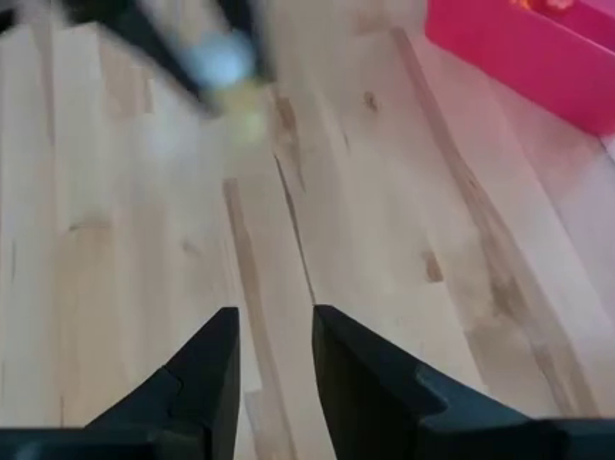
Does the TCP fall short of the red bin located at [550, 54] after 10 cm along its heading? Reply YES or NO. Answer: YES
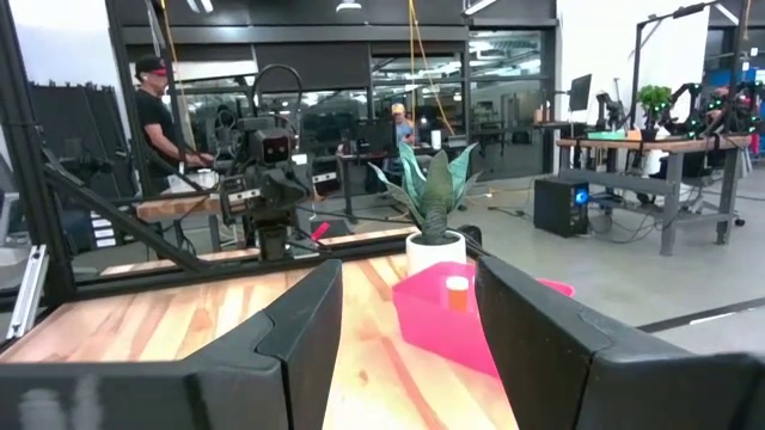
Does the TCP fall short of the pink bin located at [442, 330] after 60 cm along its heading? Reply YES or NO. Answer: NO
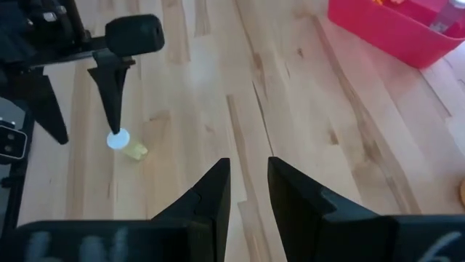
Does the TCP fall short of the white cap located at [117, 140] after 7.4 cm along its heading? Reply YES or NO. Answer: YES
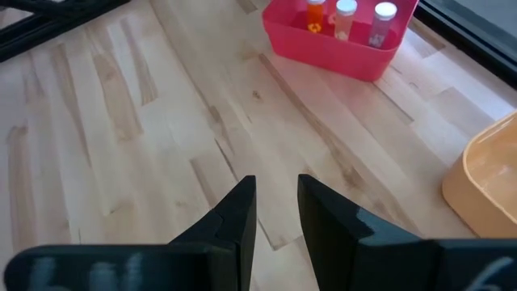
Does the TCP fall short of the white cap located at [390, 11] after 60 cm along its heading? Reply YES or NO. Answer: NO
